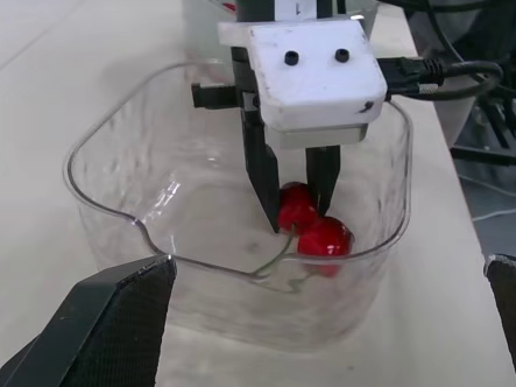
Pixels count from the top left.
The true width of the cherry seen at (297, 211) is 2.1 centimetres.
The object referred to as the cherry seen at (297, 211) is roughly 3.0 centimetres long.
